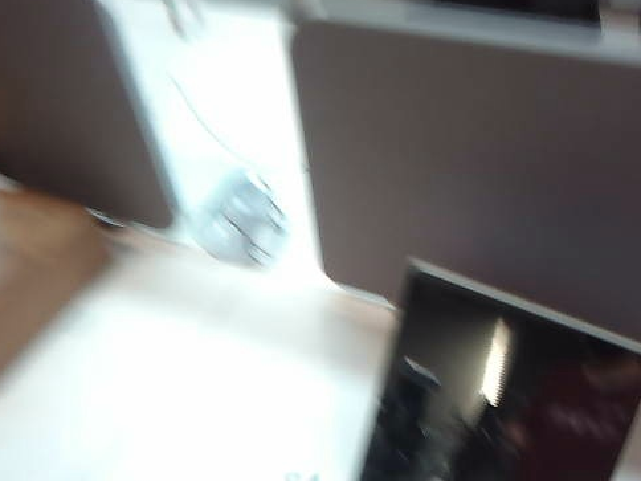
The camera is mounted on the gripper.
Which is the far one, the surface at [284, 304] or the surface at [348, 77]?
Answer:
The surface at [284, 304]
Which is the far one, the surface at [199, 16] or the surface at [130, 293]?
Answer:
The surface at [199, 16]
Which is the far one, the surface at [597, 138] or the surface at [253, 244]?
Answer:
The surface at [253, 244]
Guess how far the surface at [588, 369] is from the lens. Report lengths in cm. No need to be exact.
Answer:
43 cm
How far are the surface at [130, 293] and the surface at [597, 138] from each other in cm? No need to be exact.
Answer:
58 cm
